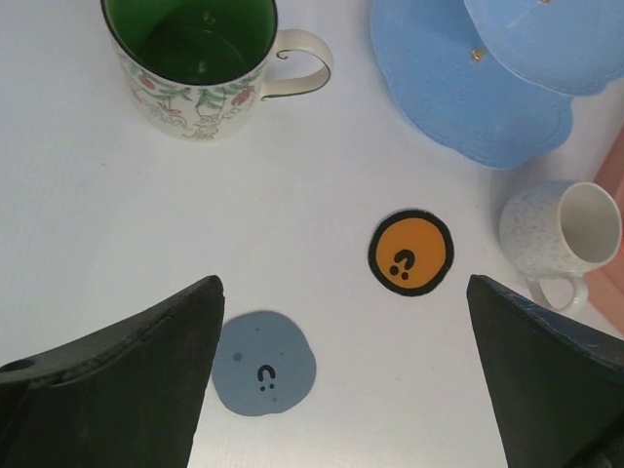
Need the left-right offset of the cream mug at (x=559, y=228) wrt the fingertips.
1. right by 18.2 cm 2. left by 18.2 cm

1

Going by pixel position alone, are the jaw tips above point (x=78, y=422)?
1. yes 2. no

1

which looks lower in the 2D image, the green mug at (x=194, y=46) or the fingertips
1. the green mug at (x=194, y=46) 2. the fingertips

2

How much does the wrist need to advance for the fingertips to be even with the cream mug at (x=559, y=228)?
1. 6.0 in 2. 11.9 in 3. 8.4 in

1

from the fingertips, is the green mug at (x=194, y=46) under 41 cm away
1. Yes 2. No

1

